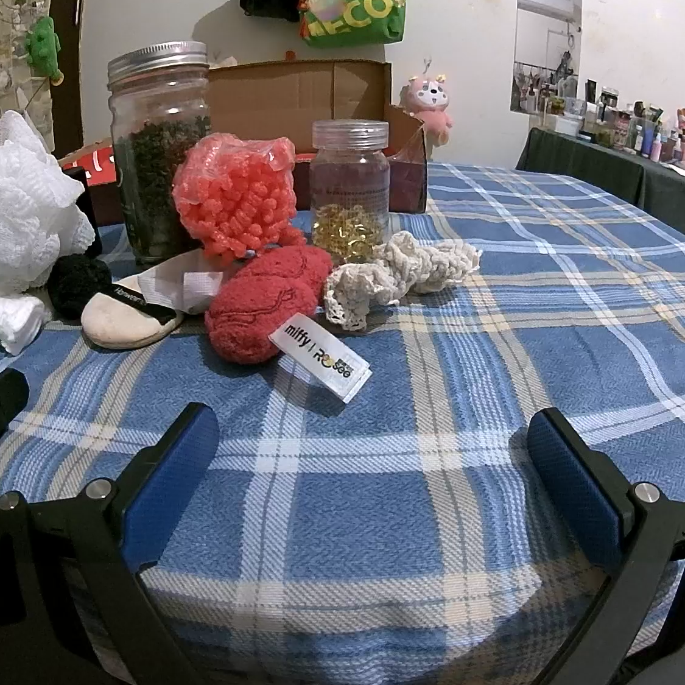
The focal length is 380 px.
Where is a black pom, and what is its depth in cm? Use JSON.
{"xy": [78, 276], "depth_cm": 14.5}
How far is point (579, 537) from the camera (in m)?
0.065
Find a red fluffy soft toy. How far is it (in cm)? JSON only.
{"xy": [281, 282], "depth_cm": 13.0}
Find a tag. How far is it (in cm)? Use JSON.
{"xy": [321, 353], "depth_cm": 11.0}
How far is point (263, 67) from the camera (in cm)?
42.3
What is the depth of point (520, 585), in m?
0.064
